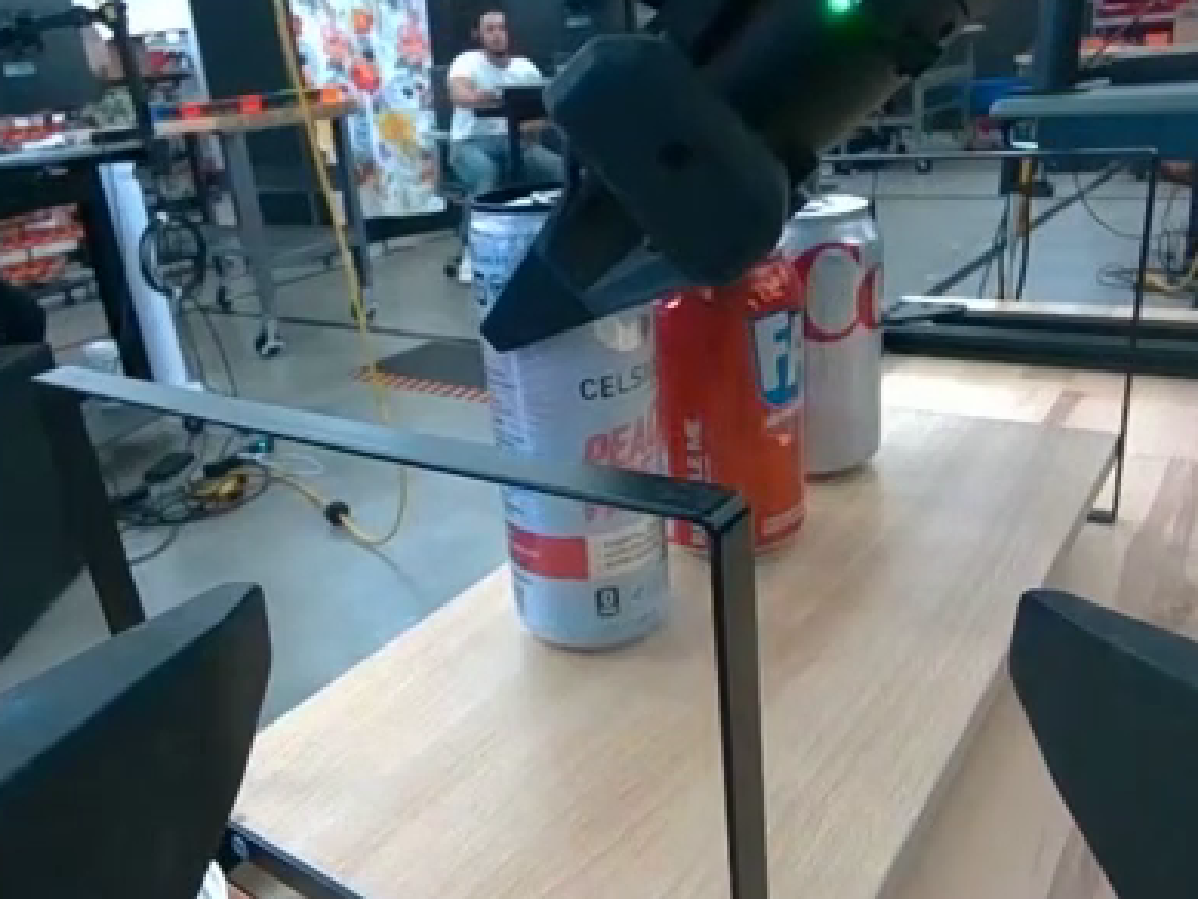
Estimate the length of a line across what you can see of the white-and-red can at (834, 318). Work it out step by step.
True size ≈ 12.8 cm
Edges: (826, 195), (846, 472)
Size in the image = sqrt((846 - 826)^2 + (472 - 195)^2) = 278 px
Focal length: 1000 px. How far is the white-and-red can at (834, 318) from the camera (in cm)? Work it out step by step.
Distance from the camera = focal length * true size / size in the image = 1000 * 12.8 / 278 = 46.0 cm
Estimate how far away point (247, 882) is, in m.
0.284
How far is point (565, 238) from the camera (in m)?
0.286
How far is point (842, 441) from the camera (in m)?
0.467
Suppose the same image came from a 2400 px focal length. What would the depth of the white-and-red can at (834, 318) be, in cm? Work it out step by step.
Distance from the camera = focal length * true size / size in the image = 2400 * 12.8 / 278 = 110.5 cm
